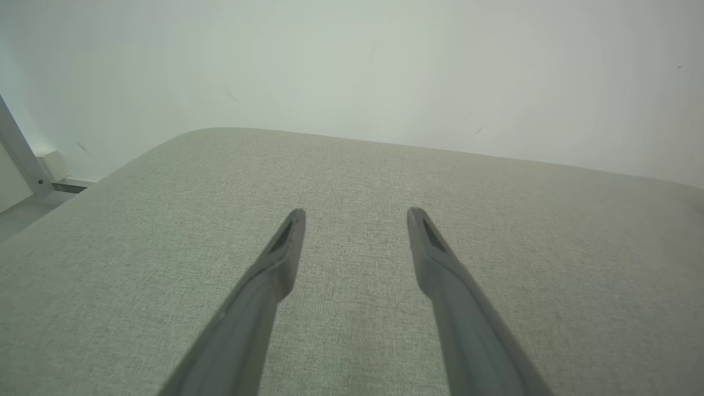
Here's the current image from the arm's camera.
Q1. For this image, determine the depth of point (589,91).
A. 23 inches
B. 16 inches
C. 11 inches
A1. A

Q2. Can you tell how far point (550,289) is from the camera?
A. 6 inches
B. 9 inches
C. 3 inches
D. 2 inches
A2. B

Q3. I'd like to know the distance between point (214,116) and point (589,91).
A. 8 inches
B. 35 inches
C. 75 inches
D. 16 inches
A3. B

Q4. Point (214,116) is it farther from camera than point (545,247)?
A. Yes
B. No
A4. A

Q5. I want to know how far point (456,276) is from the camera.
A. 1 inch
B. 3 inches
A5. B

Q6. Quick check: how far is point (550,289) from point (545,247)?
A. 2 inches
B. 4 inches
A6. A

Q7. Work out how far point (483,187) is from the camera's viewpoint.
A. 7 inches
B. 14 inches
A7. B

